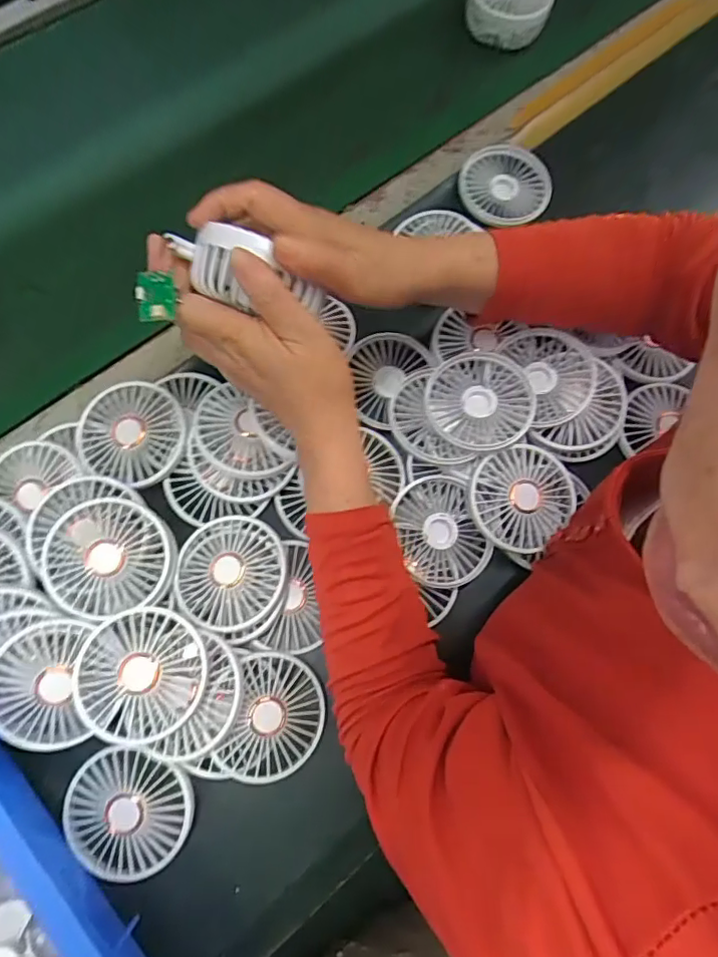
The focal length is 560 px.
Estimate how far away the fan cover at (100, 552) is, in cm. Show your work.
Endpoints: (40, 560), (176, 560)
Actual size ≈ 9.9 cm
Size in pixels = 176 - 40 = 136 px
Distance from the camera = focal length * actual size / size in pixels = 560 * 9.9 / 136 = 40.8 cm
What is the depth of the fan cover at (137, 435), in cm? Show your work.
Endpoints: (76, 435), (186, 435)
Actual size ≈ 9.1 cm
Size in pixels = 186 - 76 = 110 px
Distance from the camera = focal length * actual size / size in pixels = 560 * 9.1 / 110 = 46.3 cm
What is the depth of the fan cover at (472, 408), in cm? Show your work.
Endpoints: (423, 401), (536, 401)
Actual size ≈ 9.4 cm
Size in pixels = 536 - 423 = 113 px
Distance from the camera = focal length * actual size / size in pixels = 560 * 9.4 / 113 = 46.6 cm
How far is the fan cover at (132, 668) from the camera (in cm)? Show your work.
Endpoints: (140, 607), (140, 745)
Actual size ≈ 9.6 cm
Size in pixels = 745 - 607 = 138 px
Distance from the camera = focal length * actual size / size in pixels = 560 * 9.6 / 138 = 39.0 cm
